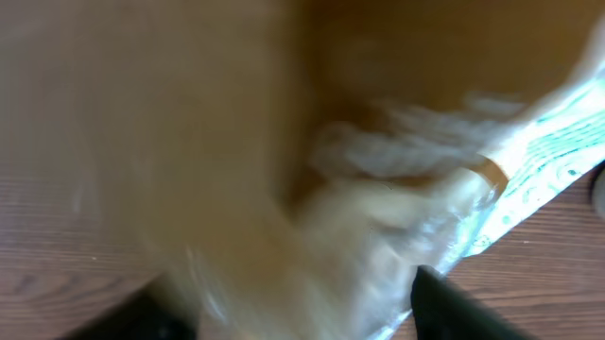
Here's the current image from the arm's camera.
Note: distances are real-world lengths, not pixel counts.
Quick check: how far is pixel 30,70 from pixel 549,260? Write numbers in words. thirty-one centimetres
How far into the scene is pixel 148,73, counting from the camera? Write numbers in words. fourteen centimetres
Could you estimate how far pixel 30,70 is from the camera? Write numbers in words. fourteen centimetres
